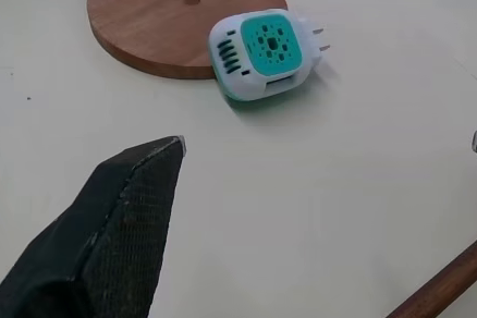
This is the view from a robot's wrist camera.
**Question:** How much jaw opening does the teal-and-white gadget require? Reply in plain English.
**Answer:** Close to 6.7 centimeters.

